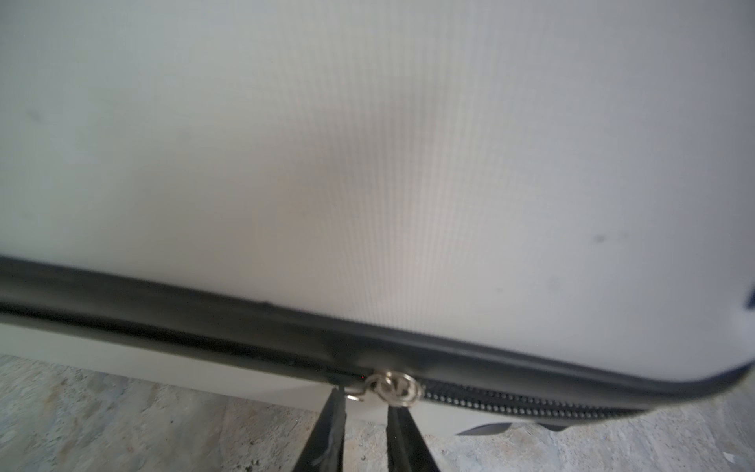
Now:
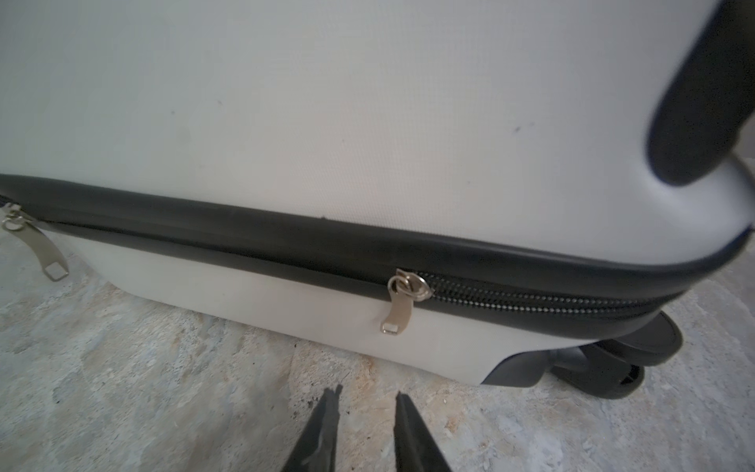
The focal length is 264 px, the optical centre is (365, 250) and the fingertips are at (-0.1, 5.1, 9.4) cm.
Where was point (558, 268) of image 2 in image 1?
[584, 382]
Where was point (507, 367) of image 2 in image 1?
[481, 428]
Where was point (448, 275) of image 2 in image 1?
[447, 380]
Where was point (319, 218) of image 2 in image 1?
[260, 303]
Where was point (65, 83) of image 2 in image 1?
out of view
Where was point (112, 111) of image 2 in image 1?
out of view
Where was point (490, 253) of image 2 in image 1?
[507, 363]
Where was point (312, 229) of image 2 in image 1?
[251, 318]
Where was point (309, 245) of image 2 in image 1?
[246, 334]
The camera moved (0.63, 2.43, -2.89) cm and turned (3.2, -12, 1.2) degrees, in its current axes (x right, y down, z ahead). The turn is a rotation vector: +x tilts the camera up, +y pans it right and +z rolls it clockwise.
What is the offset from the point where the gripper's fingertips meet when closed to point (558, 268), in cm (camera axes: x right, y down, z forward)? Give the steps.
Match in image 1: (584, 382)
Lens distortion: small
Without the rotation = (584, 382) rotated by (-3.2, 12, -1.2) degrees = (714, 430)
Parallax in y = 430 - 268 = 162 px
Pixels from centre = 430 - 250 = 180 px
Depth = (focal length · move down - pixels from centre · move ahead) / parallax = (264 · 2.43 - 180 · (-2.89)) / 162 = (641.52 - (-520.2)) / 162 = 1161.72 / 162 = 7.2 cm
Right of the camera = (x - centre x) · depth / focal length = (558 - 365) · 7.2 / 264 = 5.3 cm
Down from the camera = (y - centre y) · depth / focal length = (268 - 250) · 7.2 / 264 = 0.5 cm
Offset = (right, down, depth) - fingertips = (5.3, 0.5, 7.2) - (-0.1, 5.1, 9.4) = (5.4, -4.6, -2.2) cm
Would closing now pinch that exact spot? no
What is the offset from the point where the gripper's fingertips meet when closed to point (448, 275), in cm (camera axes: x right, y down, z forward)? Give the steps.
Match in image 1: (447, 380)
Lens distortion: small
Without the rotation = (447, 380) rotated by (-3.2, 12, -1.2) degrees = (520, 410)
Parallax in y = 410 - 275 = 135 px
Pixels from centre = 410 - 250 = 160 px
Depth = (focal length · move down - pixels from centre · move ahead) / parallax = (264 · 2.43 - 160 · (-2.89)) / 135 = (641.52 - (-462.4)) / 135 = 1103.92 / 135 = 8.2 cm
Right of the camera = (x - centre x) · depth / focal length = (448 - 365) · 8.2 / 264 = 2.6 cm
Down from the camera = (y - centre y) · depth / focal length = (275 - 250) · 8.2 / 264 = 0.8 cm
Offset = (right, down, depth) - fingertips = (2.6, 0.8, 8.2) - (-0.1, 5.1, 9.4) = (2.7, -4.3, -1.2) cm
Would closing now pinch that exact spot? no
